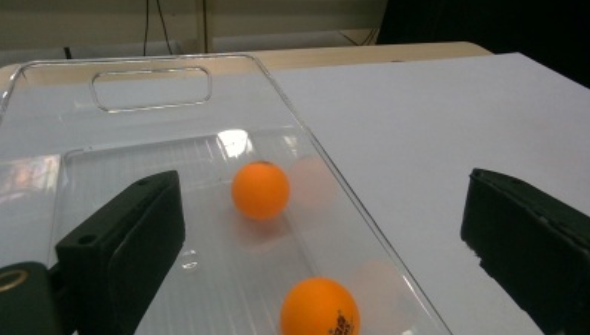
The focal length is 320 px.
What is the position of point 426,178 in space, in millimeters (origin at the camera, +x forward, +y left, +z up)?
(294, -120, -10)

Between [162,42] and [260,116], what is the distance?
1.252m

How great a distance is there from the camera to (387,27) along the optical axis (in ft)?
4.607

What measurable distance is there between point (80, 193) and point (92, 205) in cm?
1.5

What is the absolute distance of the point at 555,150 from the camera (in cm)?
36.5

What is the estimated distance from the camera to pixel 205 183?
24.8cm

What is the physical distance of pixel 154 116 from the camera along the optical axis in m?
0.300

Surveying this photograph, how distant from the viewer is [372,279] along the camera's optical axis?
0.538ft

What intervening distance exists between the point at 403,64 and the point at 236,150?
1.052 feet

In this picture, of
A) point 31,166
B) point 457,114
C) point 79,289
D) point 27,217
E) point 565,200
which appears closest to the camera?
point 79,289

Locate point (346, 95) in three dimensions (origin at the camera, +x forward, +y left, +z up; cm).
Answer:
(38.2, -6.1, 8.6)

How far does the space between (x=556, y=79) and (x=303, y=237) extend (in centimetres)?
55.6

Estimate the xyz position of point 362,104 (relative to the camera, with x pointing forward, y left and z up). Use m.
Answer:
(0.373, -0.078, 0.073)

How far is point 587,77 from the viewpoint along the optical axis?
2.878 ft

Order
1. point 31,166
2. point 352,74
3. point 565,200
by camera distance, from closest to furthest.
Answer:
point 31,166 → point 565,200 → point 352,74

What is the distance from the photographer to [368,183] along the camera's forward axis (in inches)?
10.93

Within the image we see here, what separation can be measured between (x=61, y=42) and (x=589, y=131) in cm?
150.6

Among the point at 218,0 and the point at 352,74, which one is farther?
the point at 218,0

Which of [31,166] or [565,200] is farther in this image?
[565,200]

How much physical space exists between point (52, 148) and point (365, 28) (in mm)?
1746

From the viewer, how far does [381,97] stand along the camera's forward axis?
39.2cm

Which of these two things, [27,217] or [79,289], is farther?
[27,217]

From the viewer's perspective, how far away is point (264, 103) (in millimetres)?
256
